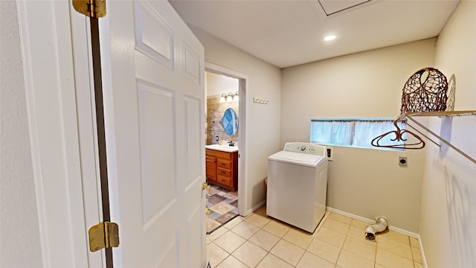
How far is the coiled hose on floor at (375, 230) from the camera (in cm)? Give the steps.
Opposite edges: (365, 237), (387, 220)
True size: about 34.8 cm
Size in the image = sqrt((387 - 365)^2 + (237 - 220)^2) = 28 px
Focal length: about 180 px
Distance = focal length * true size / size in the image = 180 * 34.8 / 28 = 223.7 cm
